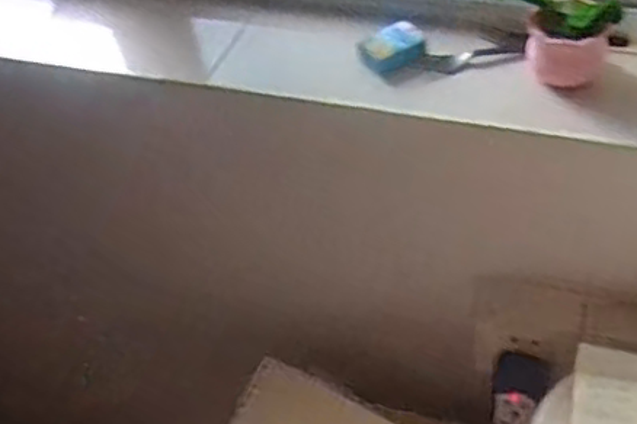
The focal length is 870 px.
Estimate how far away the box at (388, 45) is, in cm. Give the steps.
Endpoints: (361, 61), (424, 35)
Physical span ~ 5.1 cm
Span in the image = sqrt((424 - 361)**2 + (61 - 35)**2) = 68 px
Depth = focal length * physical span / span in the image = 870 * 5.1 / 68 = 65.2 cm
